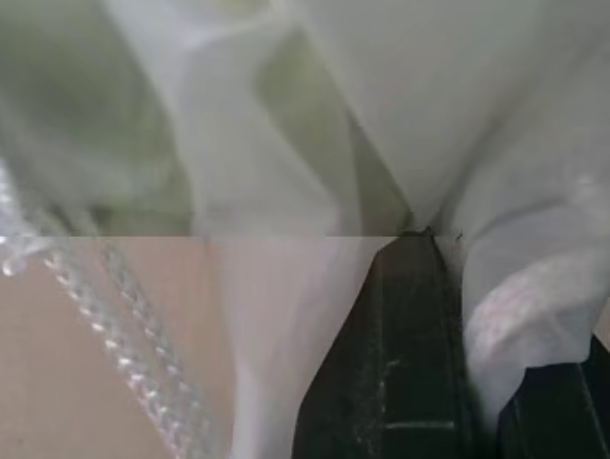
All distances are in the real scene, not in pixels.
- I'm wondering how far the spot at pixel column 536, row 223 is from the spot at pixel column 457, row 200. No need to be exact.
- 12 millimeters
- Range to the spot at pixel column 493, row 111?
1: 56 millimeters
2: 81 millimeters
- 2
- depth of the spot at pixel column 578, row 120
1: 139 millimeters
2: 74 millimeters
- 2
- Report the point-to-point distance between the spot at pixel column 493, row 111 and the spot at pixel column 491, row 258.
1: 36 millimeters
2: 21 millimeters
- 2
